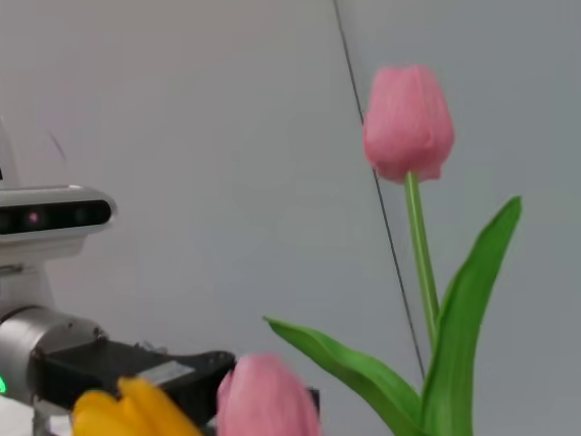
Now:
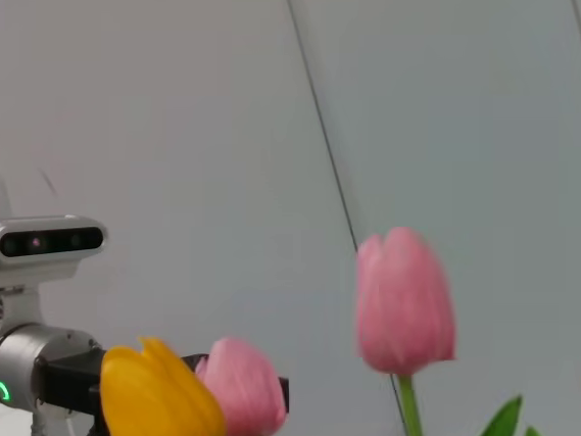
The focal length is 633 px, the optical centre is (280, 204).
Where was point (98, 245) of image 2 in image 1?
[105, 220]
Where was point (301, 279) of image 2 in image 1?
[330, 254]
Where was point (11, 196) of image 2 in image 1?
[18, 159]
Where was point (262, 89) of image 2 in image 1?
[293, 44]
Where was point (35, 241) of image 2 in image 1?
[32, 216]
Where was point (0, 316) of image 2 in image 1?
out of view
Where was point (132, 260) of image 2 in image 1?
[147, 231]
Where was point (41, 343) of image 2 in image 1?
[39, 332]
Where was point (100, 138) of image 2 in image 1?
[114, 96]
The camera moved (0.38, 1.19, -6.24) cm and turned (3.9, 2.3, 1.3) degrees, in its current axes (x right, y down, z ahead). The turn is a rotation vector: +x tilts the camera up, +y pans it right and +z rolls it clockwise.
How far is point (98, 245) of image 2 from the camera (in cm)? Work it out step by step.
Match in image 1: (105, 220)
Lens distortion: small
With the camera's turn undone = (105, 220) rotated by (-3.9, -2.3, -1.3) degrees = (77, 268)
Shift in y = 268 - 245 = 23 px
Pixels from centre = 268 - 204 = 64 px
Depth = (focal length * move down - pixels from centre * move ahead) / shift = (633 * 1.19 - 64 * (-6.24)) / 23 = (753.27 - (-399.36)) / 23 = 1152.63 / 23 = 50.1 cm
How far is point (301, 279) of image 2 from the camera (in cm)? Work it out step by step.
Match in image 1: (330, 254)
Lens distortion: small
With the camera's turn undone = (330, 254) rotated by (-3.9, -2.3, -1.3) degrees = (306, 297)
Shift in y = 297 - 279 = 18 px
Pixels from centre = 297 - 204 = 93 px
Depth = (focal length * move down - pixels from centre * move ahead) / shift = (633 * 1.19 - 93 * (-6.24)) / 18 = (753.27 - (-580.32)) / 18 = 1333.59 / 18 = 74.1 cm
